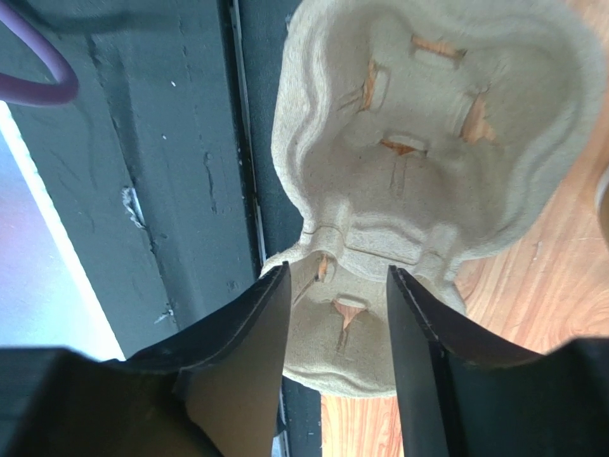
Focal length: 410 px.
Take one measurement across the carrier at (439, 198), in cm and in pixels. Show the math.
Real size ≈ 9.9 cm
Edge pixels: (282, 186), (544, 206)
Size in pixels = √((544 − 282)² + (206 − 186)²) = 263 px
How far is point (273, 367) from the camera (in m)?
0.109
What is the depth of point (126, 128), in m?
0.203
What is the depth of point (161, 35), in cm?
17.6
